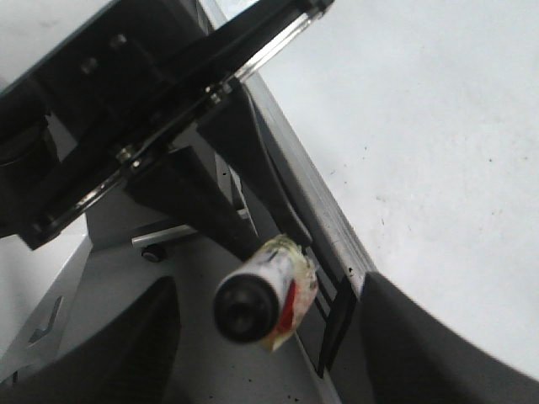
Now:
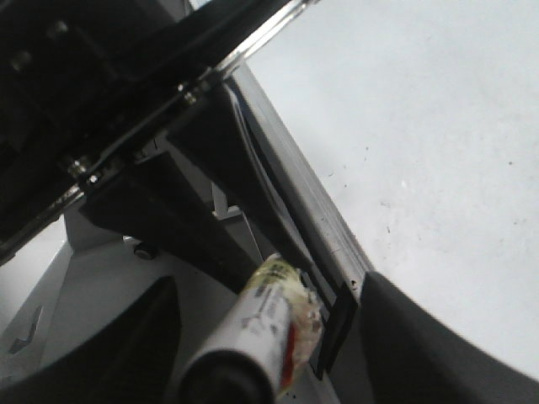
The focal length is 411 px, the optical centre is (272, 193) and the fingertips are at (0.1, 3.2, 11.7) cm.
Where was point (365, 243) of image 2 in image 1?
[361, 234]
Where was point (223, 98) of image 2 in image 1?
[242, 98]
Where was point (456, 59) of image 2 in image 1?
[446, 66]
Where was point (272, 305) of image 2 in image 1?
[279, 258]
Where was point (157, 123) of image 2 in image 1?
[186, 120]
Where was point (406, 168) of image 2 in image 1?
[400, 166]
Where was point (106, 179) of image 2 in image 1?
[145, 165]
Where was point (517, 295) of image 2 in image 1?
[493, 277]
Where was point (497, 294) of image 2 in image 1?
[475, 276]
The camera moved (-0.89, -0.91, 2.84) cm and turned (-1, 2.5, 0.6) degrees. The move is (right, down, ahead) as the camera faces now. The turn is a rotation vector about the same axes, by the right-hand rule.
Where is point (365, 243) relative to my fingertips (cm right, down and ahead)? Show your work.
Same point in image 1: (361, 234)
Lens distortion: small
Without the rotation = (361, 234) rotated by (1, -2.5, -0.6) degrees = (343, 226)
Shift in x = 343 − 365 = -22 px
Pixels from centre = 343 − 272 = 71 px
Depth = (focal length × move right − pixels from centre × move ahead) ÷ shift = (411 × (-0.89) − 71 × 2.84) ÷ (-22) = (-365.79 − 201.64) ÷ (-22) = -567.43 ÷ (-22) = 25.8 cm
Right of the camera = (x − centre x) × depth ÷ focal length = (365 − 272) × 25.8 ÷ 411 = 5.8 cm
Down from the camera = (y − centre y) × depth ÷ focal length = (243 − 193) × 25.8 ÷ 411 = 3.1 cm
Offset = (right, down, depth) − fingertips = (5.8, 3.1, 25.8) − (0.1, 3.2, 11.7) = (5.7, -0.1, 14.1) cm
Between the fingers? no
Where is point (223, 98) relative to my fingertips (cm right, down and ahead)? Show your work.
Same point in image 1: (242, 98)
Lens distortion: small
Without the rotation = (242, 98) rotated by (1, -2.5, -0.6) degrees = (223, 90)
Shift in y = 90 − 98 = -8 px, too small to triangulate
Depth ≈ 13.6 cm
Right of the camera = (x − centre x) × depth ÷ focal length = (223 − 272) × 13.6 ÷ 411 = -1.6 cm
Down from the camera = (y − centre y) × depth ÷ focal length = (98 − 193) × 13.6 ÷ 411 = -3.1 cm
Offset = (right, down, depth) − fingertips = (-1.6, -3.1, 13.6) − (0.1, 3.2, 11.7) = (-1.7, -6.3, 1.9) cm
Between the fingers? no
